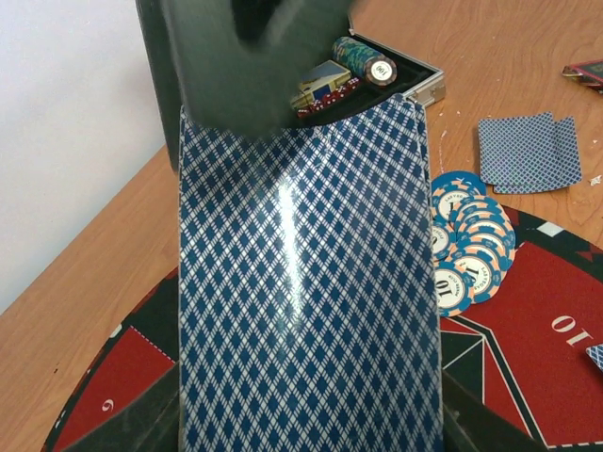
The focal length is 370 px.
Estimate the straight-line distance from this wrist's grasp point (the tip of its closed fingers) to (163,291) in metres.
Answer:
0.324

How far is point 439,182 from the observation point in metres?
0.328

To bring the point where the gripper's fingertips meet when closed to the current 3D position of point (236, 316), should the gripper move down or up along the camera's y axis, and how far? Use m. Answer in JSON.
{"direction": "up", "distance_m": 0.018}

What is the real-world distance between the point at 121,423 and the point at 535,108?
42.2cm

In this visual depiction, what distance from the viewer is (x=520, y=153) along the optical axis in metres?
0.327

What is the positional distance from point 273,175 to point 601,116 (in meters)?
0.379

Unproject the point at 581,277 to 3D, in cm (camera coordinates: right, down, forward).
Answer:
(18.7, 3.3, 24.1)

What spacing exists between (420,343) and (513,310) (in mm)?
220

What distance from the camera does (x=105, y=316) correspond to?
0.396 meters

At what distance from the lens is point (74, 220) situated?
0.544 metres

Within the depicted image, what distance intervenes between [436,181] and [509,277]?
0.108 metres

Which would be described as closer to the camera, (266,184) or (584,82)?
(266,184)

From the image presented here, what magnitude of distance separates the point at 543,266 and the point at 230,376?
263mm

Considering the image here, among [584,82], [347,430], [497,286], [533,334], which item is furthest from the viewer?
[584,82]

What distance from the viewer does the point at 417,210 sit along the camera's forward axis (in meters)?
0.072

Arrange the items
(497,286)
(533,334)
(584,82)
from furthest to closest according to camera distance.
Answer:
(584,82) → (497,286) → (533,334)

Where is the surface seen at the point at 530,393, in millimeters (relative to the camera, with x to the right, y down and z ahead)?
(135, 97, 212)

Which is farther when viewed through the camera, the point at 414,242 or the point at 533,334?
the point at 533,334

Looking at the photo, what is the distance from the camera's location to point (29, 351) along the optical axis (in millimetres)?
406

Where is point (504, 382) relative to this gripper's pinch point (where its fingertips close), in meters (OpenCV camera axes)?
(0.123, 0.059, 0.125)

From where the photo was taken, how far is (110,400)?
1.048ft

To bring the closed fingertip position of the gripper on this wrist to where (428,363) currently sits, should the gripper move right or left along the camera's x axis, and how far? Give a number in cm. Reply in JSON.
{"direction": "right", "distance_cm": 2.1}

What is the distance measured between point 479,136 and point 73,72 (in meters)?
0.523

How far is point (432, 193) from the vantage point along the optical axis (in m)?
0.318

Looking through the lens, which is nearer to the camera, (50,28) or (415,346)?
(415,346)

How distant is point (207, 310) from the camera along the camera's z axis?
0.069m

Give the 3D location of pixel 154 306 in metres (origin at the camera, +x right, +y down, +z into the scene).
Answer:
(-0.146, 0.081, 0.375)
